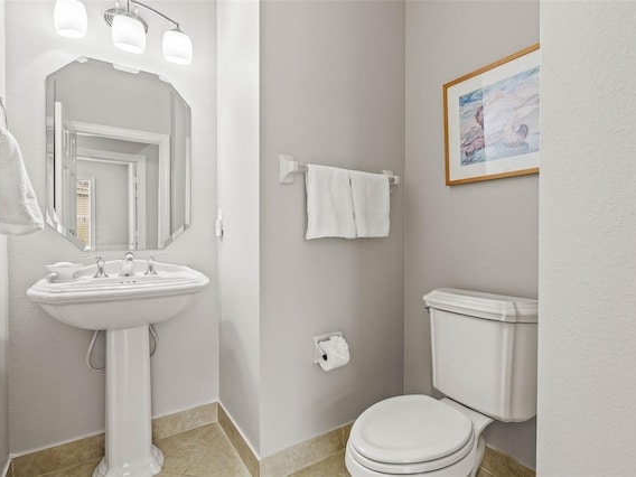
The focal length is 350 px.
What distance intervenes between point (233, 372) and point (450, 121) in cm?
158

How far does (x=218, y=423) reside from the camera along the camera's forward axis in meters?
1.93

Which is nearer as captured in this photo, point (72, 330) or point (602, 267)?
point (602, 267)

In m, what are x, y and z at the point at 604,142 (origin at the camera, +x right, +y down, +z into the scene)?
(0.50, -0.17, 0.61)

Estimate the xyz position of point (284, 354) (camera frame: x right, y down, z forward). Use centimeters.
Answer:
(-14, 49, 149)

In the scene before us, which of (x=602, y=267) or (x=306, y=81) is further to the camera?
(x=306, y=81)

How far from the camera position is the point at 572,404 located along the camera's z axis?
65 cm

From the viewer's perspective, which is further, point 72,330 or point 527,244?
point 72,330

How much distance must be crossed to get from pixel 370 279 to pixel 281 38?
114 cm

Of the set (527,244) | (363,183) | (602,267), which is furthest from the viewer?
(363,183)

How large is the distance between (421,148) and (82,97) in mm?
1611

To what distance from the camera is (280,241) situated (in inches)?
58.1

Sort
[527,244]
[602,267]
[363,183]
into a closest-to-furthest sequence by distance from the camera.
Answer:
1. [602,267]
2. [527,244]
3. [363,183]

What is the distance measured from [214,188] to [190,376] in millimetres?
1009

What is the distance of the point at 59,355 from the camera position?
1.61 meters

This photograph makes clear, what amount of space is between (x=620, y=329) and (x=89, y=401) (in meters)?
2.01

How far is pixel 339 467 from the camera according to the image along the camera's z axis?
155 centimetres

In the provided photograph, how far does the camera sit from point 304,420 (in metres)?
1.54

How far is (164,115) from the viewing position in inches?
71.6

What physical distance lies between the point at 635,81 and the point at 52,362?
7.01 feet

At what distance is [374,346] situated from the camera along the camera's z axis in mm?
1764

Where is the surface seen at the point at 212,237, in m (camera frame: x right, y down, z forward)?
(-0.57, 0.00, 1.93)

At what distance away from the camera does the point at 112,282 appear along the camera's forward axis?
1.51 meters
